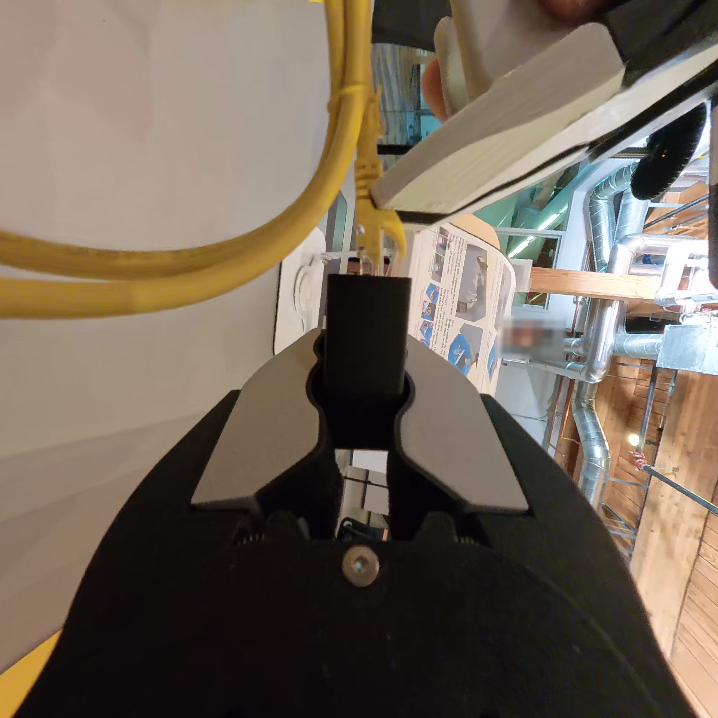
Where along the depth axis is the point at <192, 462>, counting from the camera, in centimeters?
The depth is 7.0 centimeters.

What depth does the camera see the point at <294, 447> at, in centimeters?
Approximately 7.3 centimeters.

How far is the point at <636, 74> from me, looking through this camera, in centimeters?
About 6.2 centimeters.

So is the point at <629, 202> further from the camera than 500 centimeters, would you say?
no

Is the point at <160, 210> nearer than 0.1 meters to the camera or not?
no

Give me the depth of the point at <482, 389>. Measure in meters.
It's roughly 0.565 meters from the lens.

